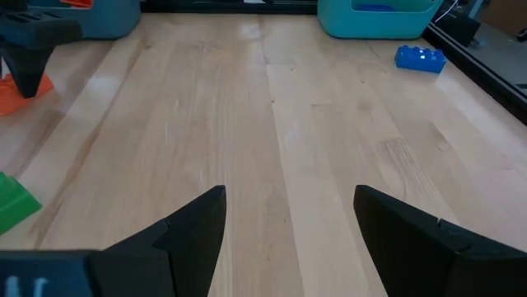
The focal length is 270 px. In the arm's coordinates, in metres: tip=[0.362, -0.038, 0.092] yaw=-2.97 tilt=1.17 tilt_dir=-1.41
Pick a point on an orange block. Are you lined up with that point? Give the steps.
Orange block: pixel (13, 102)
Going straight down, the gripper lands at: (277, 284)
Gap right in the picture ≈ -0.283 m
Gap up in the picture ≈ 0.176 m
Picture right, in the arm's axes = (cos(yaw), sin(yaw)) = (cos(-2.97), sin(-2.97)) = (-0.985, -0.171)
Picture up, in the arm's axes = (-sin(yaw), cos(yaw)) = (0.171, -0.985)
Move = gap right × picture right + gap up × picture up = -0.283 × (-0.985, -0.171) + 0.176 × (0.171, -0.985) = (0.309, -0.125) m
New position = tip + move = (0.362, -0.038) + (0.309, -0.125) = (0.671, -0.163) m
Length of the move = √(0.309² + (-0.125)²) = 0.333 m
Lined up (within 0.02 m)? 0.333 ≥ 0.02, so no
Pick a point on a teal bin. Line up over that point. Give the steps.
Teal bin: pixel (347, 21)
Going straight down, the gripper lands at: (277, 284)
Gap right in the picture ≈ 0.121 m
Gap up in the picture ≈ 0.386 m
Picture right, in the arm's axes = (cos(yaw), sin(yaw)) = (cos(-2.97), sin(-2.97)) = (-0.985, -0.171)
Picture up, in the arm's axes = (-sin(yaw), cos(yaw)) = (0.171, -0.985)
Move = gap right × picture right + gap up × picture up = 0.121 × (-0.985, -0.171) + 0.386 × (0.171, -0.985) = (-0.053, -0.401) m
New position = tip + move = (0.362, -0.038) + (-0.053, -0.401) = (0.309, -0.439) m
Length of the move = √((-0.053)² + (-0.401)²) = 0.404 m
Lined up to begin with (within 0.02 m)? 0.404 ≥ 0.02, so no
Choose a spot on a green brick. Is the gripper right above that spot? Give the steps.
Green brick: pixel (19, 203)
Going straight down, the gripper lands at: (277, 284)
Gap right in the picture ≈ -0.188 m
Gap up in the picture ≈ 0.045 m
Picture right, in the arm's axes = (cos(yaw), sin(yaw)) = (cos(-2.97), sin(-2.97)) = (-0.985, -0.171)
Picture up, in the arm's axes = (-sin(yaw), cos(yaw)) = (0.171, -0.985)
Move = gap right × picture right + gap up × picture up = -0.188 × (-0.985, -0.171) + 0.045 × (0.171, -0.985) = (0.193, -0.012) m
New position = tip + move = (0.362, -0.038) + (0.193, -0.012) = (0.555, -0.050) m
Length of the move = √(0.193² + (-0.012)²) = 0.193 m
Lined up (within 0.02 m)? 0.193 ≥ 0.02, so no
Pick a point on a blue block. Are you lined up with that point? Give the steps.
Blue block: pixel (416, 58)
Going straight down, the gripper lands at: (277, 284)
Gap right in the picture ≈ 0.207 m
Gap up in the picture ≈ 0.302 m
Picture right, in the arm's axes = (cos(yaw), sin(yaw)) = (cos(-2.97), sin(-2.97)) = (-0.985, -0.171)
Picture up, in the arm's axes = (-sin(yaw), cos(yaw)) = (0.171, -0.985)
Move = gap right × picture right + gap up × picture up = 0.207 × (-0.985, -0.171) + 0.302 × (0.171, -0.985) = (-0.152, -0.333) m
New position = tip + move = (0.362, -0.038) + (-0.152, -0.333) = (0.210, -0.371) m
Length of the move = √((-0.152)² + (-0.333)²) = 0.366 m
Lined up (within 0.02 m)? 0.366 ≥ 0.02, so no
